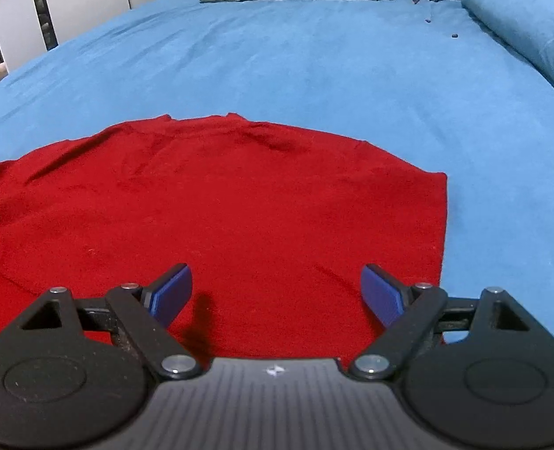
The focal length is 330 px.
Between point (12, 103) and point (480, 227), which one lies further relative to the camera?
point (12, 103)

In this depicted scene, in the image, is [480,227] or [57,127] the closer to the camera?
[480,227]

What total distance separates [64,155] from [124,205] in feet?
0.447

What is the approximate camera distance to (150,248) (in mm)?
201

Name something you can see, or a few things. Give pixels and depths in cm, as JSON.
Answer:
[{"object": "blue sheet", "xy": [314, 61], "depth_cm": 45.8}, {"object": "red garment", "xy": [217, 211], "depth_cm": 22.4}]

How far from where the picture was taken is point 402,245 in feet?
0.602

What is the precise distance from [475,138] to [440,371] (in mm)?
310

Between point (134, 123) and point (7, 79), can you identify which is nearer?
point (134, 123)

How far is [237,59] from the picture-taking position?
1.584 feet

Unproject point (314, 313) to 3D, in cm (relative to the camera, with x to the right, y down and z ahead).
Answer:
(1.9, 4.6, 16.6)

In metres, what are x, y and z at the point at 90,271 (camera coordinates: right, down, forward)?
(-0.122, 0.033, 0.189)

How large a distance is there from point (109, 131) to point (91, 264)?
18.2 centimetres

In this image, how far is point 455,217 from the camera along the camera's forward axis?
216 mm

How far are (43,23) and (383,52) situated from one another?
1.132 m

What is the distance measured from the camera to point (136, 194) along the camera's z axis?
0.798 feet

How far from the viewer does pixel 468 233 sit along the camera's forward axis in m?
0.204

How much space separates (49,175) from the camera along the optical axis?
0.275 meters

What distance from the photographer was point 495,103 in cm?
33.5
